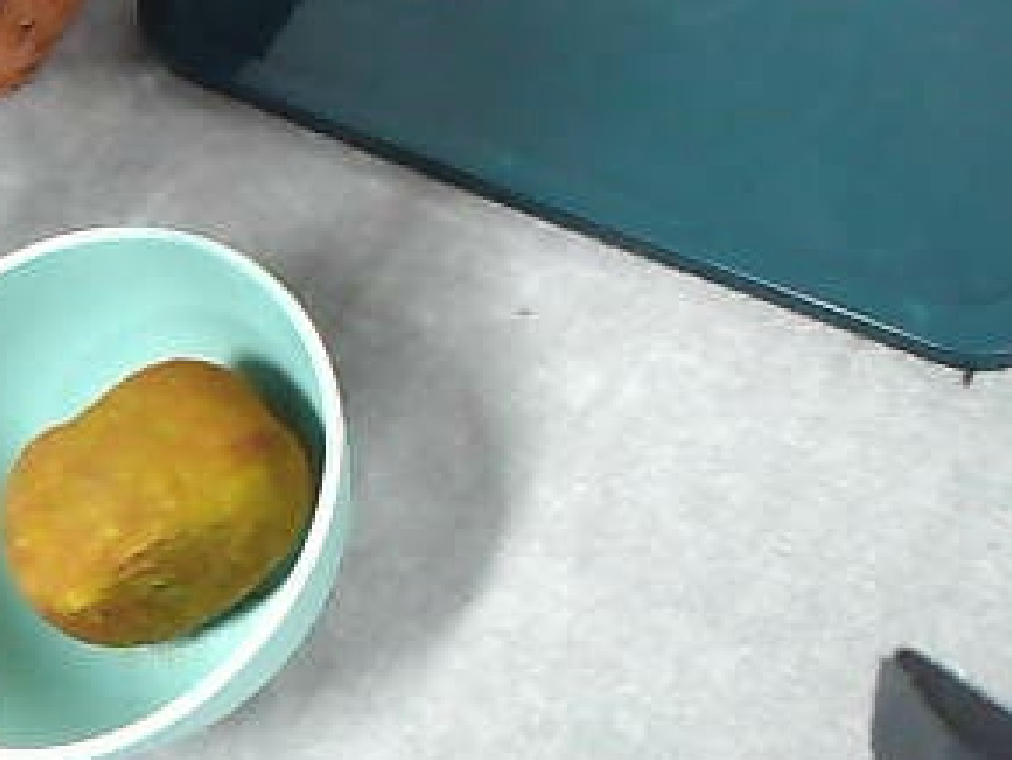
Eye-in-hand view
Query: What's the grasp width for the brown-yellow oval fruit?
A. 6.6 cm
B. 3.4 cm
Result: A
Query: What is the distance between the camera and the teal-green bowl?
A. 37.7 cm
B. 22.2 cm
C. 64.1 cm
Result: A
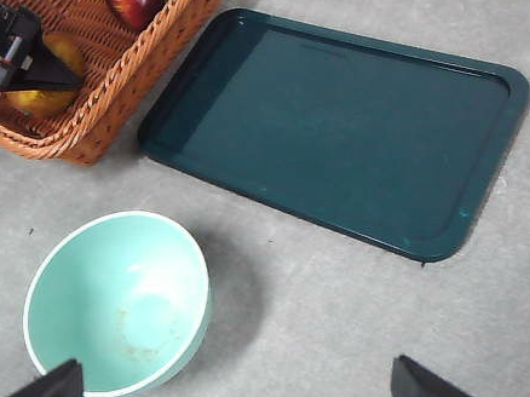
Query: What is the distance between the camera and the teal-green bowl?
A. 39.2 cm
B. 20.0 cm
Result: A
